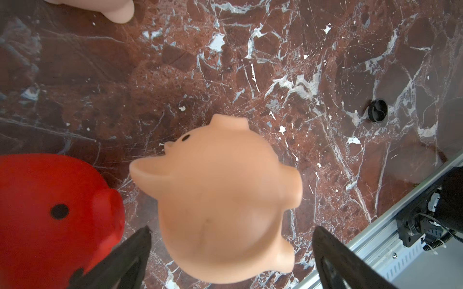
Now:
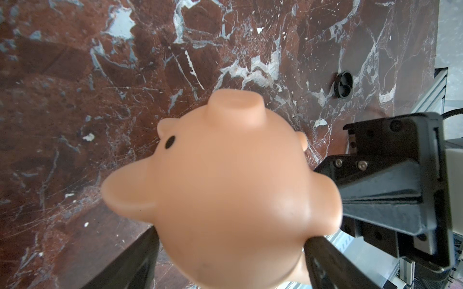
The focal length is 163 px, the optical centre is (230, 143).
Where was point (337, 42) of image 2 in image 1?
[372, 74]
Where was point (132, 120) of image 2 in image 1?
[209, 103]
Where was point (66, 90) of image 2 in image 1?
[178, 76]
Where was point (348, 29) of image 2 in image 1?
[383, 65]
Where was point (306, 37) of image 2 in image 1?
[343, 67]
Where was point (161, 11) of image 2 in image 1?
[241, 37]
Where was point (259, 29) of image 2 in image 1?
[305, 56]
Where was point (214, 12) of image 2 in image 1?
[274, 41]
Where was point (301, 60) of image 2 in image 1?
[337, 83]
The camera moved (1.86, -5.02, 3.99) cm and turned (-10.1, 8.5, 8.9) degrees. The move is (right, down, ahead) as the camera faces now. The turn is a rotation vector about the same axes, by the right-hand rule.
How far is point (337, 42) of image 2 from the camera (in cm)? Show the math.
Same point in image 1: (372, 74)
Lens distortion: small, but non-square pixels can throw off triangulation
Depth: about 21.8 cm
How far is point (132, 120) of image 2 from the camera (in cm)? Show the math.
Same point in image 1: (209, 103)
Lens distortion: small
With the camera's turn undone = (209, 103) rotated by (10.1, -8.5, -8.9) degrees = (173, 75)
Shift in y = 75 - 120 = -45 px
Pixels from centre = 75 - 143 = -68 px
Depth = (focal length * move down - pixels from centre * move ahead) / shift = (163 * (-5.02) - (-68) * 3.99) / (-45) = (-818.26 - (-271.32)) / (-45) = -546.94 / (-45) = 12.2 cm
